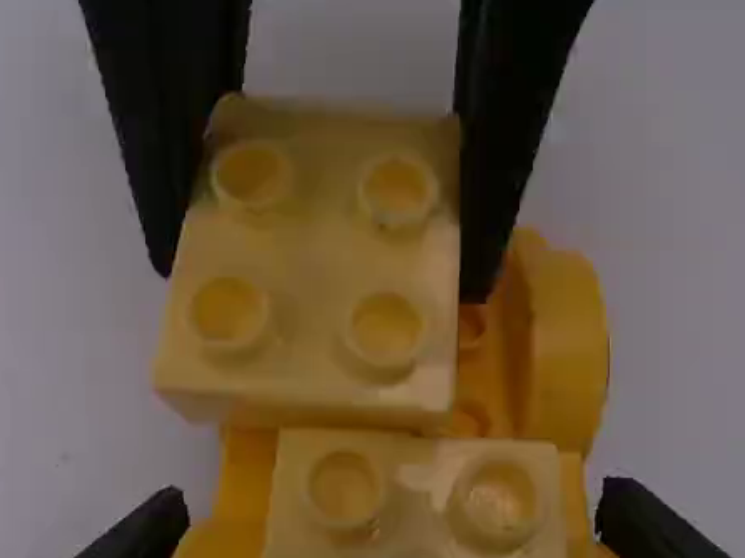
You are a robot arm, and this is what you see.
The straight-line distance between the gripper tips and the small yellow Lego block at [415, 552] is 2.9 centimetres.
